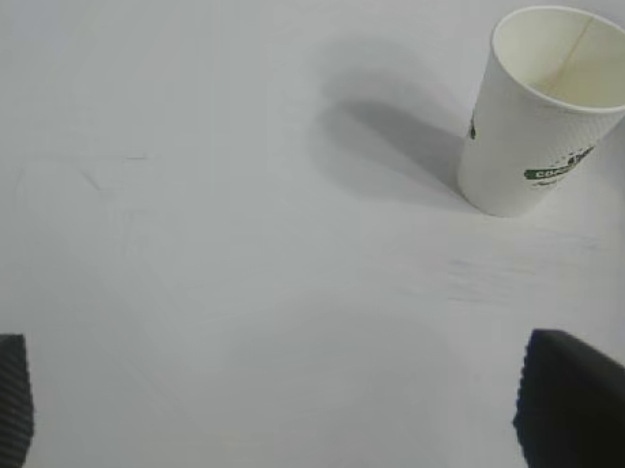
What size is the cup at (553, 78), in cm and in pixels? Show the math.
Real size ≈ 12.9 cm
Edges: (458, 171), (612, 22)
Apparent size = √((612 − 458)² + (171 − 22)²) = 214 px
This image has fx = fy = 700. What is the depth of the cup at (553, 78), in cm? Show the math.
Depth = focal length × real size ÷ apparent size = 700 × 12.9 ÷ 214 = 42.2 cm
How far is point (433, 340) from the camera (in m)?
0.41
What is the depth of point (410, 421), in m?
0.38
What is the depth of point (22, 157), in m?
0.47
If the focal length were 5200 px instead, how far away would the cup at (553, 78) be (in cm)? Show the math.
Depth = focal length × real size ÷ apparent size = 5200 × 12.9 ÷ 214 = 313.5 cm
